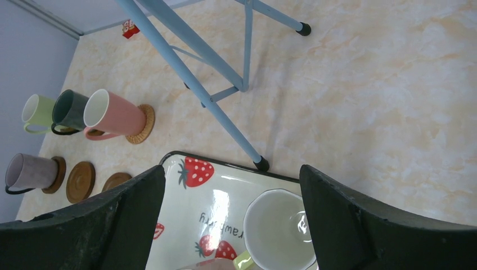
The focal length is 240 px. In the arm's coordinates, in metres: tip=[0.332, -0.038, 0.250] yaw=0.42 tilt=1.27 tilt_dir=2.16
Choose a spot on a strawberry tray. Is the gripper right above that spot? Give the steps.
Strawberry tray: pixel (212, 187)
Going straight down, the gripper lands at: (290, 193)
Offset right in the picture ≈ -0.170 m
Offset up in the picture ≈ 0.033 m
Picture right, in the arm's axes = (cos(yaw), sin(yaw)) = (cos(0.42), sin(0.42)) = (0.913, 0.408)
Picture up, in the arm's axes = (-sin(yaw), cos(yaw)) = (-0.408, 0.913)
Move = offset right × picture right + offset up × picture up = -0.170 × (0.913, 0.408) + 0.033 × (-0.408, 0.913) = (-0.169, -0.039) m
Target = tip + move = (0.332, -0.038) + (-0.169, -0.039) = (0.163, -0.077) m
Length of the move = √((-0.169)² + (-0.039)²) = 0.173 m
Lined up (within 0.02 m)? 0.173 ≥ 0.02, so no
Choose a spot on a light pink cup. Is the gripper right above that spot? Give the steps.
Light pink cup: pixel (113, 115)
Going straight down, the gripper lands at: (290, 193)
Offset right in the picture ≈ -0.352 m
Offset up in the picture ≈ 0.174 m
Picture right, in the arm's axes = (cos(yaw), sin(yaw)) = (cos(0.42), sin(0.42)) = (0.913, 0.408)
Picture up, in the arm's axes = (-sin(yaw), cos(yaw)) = (-0.408, 0.913)
Move = offset right × picture right + offset up × picture up = -0.352 × (0.913, 0.408) + 0.174 × (-0.408, 0.913) = (-0.392, 0.015) m
Target = tip + move = (0.332, -0.038) + (-0.392, 0.015) = (-0.060, -0.023) m
Length of the move = √((-0.392)² + 0.015²) = 0.392 m
Lined up (within 0.02 m)? 0.392 ≥ 0.02, so no
